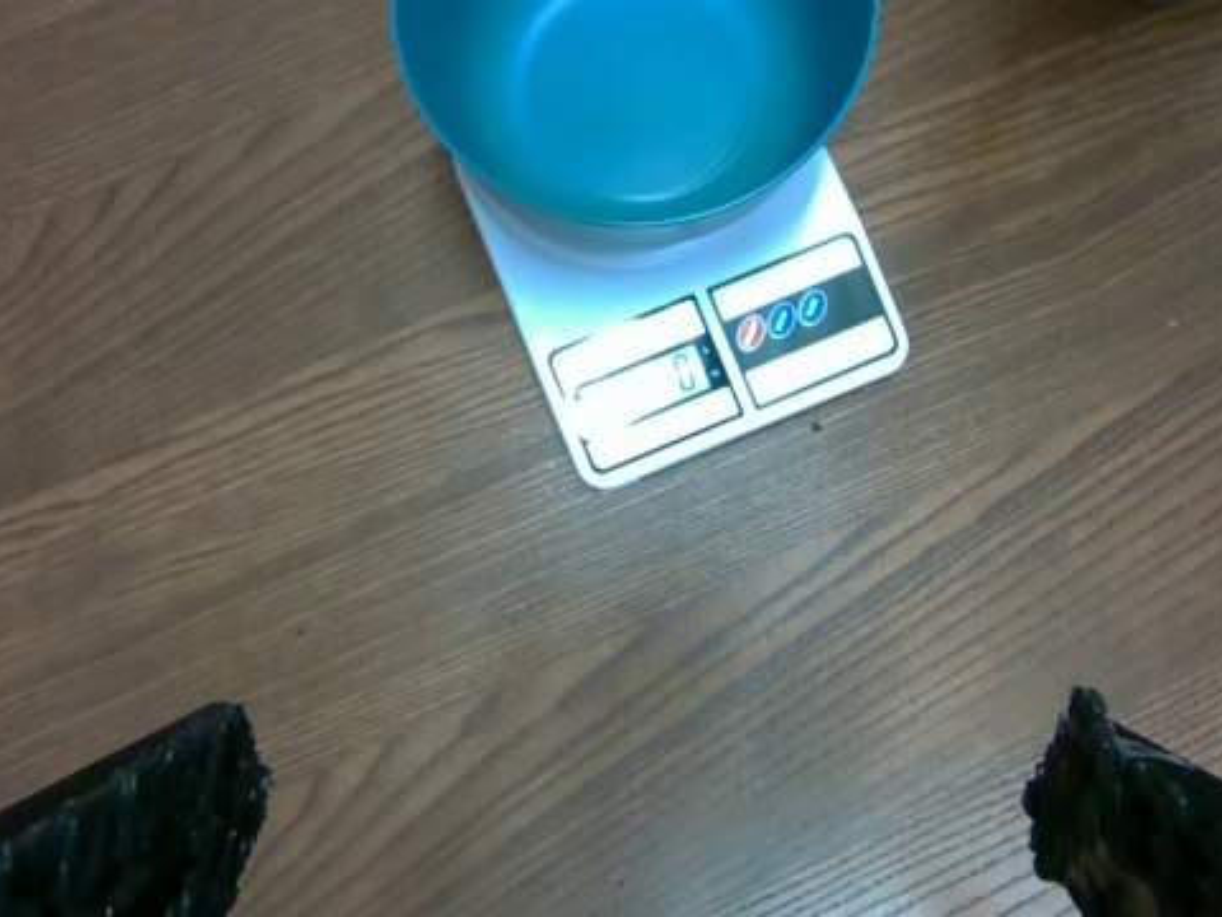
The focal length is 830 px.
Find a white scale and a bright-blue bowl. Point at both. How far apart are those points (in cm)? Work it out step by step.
White scale: pixel (701, 332), depth ≈ 35.0 cm
Bright-blue bowl: pixel (632, 110), depth ≈ 34.2 cm
Difference across the image ≈ 9.5 cm
Depth difference = 35.0 - 34.2 = 0.8 cm
Straight-line distance = √(difference across the image² + depth difference²) = √(9.5² + 0.8²) = 9.5 cm
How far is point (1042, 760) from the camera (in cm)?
34.8
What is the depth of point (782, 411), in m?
0.352
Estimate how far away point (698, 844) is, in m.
0.344
